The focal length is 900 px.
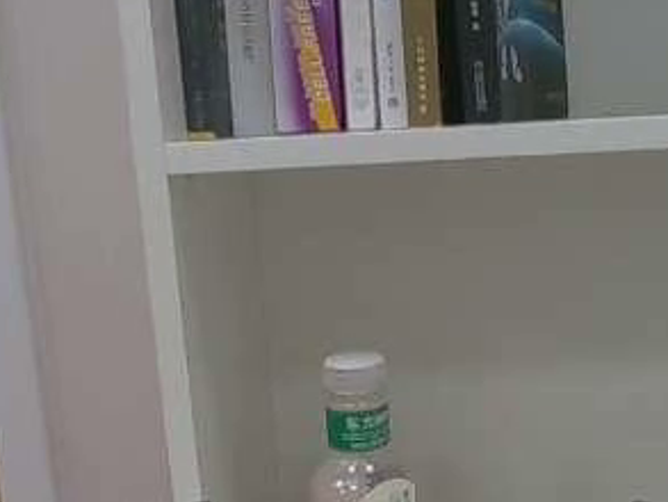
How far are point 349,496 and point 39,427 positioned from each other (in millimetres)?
359

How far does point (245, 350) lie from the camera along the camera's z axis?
0.655 meters

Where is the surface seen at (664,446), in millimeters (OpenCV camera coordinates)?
(271, 160, 716)

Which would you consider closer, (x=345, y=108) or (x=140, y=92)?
(x=140, y=92)

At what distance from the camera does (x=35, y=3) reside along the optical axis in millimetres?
726

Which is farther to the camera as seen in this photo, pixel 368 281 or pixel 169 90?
pixel 368 281

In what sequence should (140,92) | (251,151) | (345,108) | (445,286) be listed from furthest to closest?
(445,286) → (345,108) → (251,151) → (140,92)

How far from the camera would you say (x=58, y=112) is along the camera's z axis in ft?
2.416

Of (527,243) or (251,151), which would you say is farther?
(527,243)

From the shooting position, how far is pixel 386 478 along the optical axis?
51.3cm

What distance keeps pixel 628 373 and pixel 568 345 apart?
5.3cm

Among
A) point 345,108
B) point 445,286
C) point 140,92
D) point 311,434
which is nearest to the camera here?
point 140,92

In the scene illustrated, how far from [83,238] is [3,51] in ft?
0.518

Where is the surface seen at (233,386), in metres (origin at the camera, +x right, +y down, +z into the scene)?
(-0.068, 0.094, 0.615)

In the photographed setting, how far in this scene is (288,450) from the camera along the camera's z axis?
2.455 ft

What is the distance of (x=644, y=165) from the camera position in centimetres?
68.9

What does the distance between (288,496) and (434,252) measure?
0.240m

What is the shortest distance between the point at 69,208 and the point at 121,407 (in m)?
0.171

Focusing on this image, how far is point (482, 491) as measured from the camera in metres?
0.736

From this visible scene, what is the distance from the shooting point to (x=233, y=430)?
60.7cm

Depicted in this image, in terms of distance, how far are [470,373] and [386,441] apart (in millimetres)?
291

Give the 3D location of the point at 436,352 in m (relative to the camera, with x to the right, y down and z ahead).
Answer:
(0.084, 0.083, 0.725)

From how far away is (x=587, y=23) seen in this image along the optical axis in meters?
0.673
